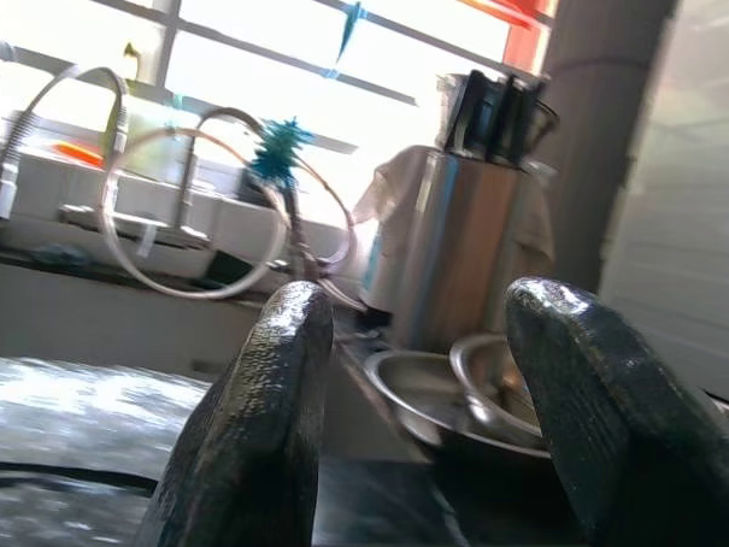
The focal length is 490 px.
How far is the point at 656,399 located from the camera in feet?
0.198

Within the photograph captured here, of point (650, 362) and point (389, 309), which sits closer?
point (650, 362)

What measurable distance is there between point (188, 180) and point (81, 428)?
0.496 meters

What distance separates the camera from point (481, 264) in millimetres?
517

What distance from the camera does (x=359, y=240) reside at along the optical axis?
725mm

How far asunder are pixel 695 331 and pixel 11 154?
0.783m

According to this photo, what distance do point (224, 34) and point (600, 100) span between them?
608 mm

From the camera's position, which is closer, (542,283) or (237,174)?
(542,283)

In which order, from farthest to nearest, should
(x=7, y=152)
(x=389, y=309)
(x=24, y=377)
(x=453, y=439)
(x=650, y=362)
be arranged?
1. (x=389, y=309)
2. (x=7, y=152)
3. (x=453, y=439)
4. (x=24, y=377)
5. (x=650, y=362)

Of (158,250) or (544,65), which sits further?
(544,65)

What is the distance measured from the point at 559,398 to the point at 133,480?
181mm

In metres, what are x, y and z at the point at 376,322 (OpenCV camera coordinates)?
(0.016, 0.065, 0.659)

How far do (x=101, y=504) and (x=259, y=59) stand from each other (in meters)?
0.665

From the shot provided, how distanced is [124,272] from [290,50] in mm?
402

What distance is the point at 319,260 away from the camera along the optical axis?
589 mm

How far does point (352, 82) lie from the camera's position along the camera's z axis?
0.746 metres

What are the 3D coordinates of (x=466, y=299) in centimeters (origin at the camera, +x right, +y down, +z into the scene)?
(11.0, 2.7, 51.9)

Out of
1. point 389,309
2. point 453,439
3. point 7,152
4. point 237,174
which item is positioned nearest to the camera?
point 453,439

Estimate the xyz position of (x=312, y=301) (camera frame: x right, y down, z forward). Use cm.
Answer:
(-0.9, 0.5, 8.9)

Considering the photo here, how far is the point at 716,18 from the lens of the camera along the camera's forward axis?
2.105 feet

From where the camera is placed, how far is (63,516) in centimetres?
17.5

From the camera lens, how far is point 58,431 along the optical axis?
0.198 metres

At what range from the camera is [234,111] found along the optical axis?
0.617 meters
